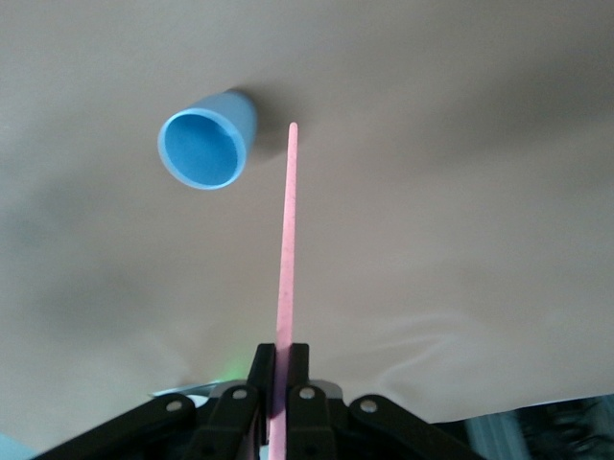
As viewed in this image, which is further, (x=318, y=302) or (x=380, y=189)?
(x=318, y=302)

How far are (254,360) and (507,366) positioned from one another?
630mm

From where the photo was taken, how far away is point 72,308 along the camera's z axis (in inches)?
26.18

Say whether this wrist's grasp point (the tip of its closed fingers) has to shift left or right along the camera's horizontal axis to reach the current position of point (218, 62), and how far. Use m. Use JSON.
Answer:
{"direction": "left", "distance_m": 0.086}

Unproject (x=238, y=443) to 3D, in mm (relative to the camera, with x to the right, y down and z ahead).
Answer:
(-17, 51, 89)

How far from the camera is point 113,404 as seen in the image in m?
0.865

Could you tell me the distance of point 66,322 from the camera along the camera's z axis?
69.3 cm

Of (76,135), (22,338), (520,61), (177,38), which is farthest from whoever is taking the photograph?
(22,338)

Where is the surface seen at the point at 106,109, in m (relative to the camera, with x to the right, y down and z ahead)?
(-0.241, -0.145, 0.437)

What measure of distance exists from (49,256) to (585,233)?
2.552 feet

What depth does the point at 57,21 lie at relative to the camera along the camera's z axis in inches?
15.18

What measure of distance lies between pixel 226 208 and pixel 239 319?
0.224 meters

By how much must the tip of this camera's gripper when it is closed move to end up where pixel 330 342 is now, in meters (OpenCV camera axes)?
(0.047, 0.132, 0.477)

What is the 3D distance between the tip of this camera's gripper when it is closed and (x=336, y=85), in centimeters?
31.7

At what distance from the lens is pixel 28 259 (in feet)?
1.977

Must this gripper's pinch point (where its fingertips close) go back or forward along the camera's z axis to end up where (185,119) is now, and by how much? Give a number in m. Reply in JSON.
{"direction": "forward", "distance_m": 0.206}

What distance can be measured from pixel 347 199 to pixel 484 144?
169mm

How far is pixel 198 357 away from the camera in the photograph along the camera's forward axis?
2.340 ft

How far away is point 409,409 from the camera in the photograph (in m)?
0.737

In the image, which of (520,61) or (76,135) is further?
(76,135)

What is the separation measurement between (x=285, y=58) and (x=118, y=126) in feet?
0.732

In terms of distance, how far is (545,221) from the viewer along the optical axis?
18.09 inches

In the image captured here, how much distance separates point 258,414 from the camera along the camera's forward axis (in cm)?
11.9

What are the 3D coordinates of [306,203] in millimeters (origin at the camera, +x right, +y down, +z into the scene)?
(-4, -36, 484)

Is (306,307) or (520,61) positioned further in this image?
(306,307)

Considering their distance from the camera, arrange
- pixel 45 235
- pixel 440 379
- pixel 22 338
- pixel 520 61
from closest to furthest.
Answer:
pixel 520 61
pixel 45 235
pixel 440 379
pixel 22 338

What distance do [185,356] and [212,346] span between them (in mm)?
74
